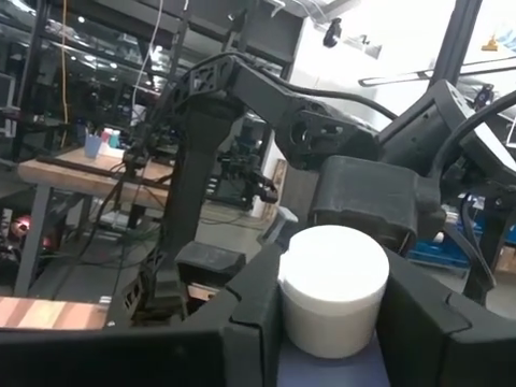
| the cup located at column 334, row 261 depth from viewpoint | 3.5 inches. |
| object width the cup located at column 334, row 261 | 1.0 inches. |
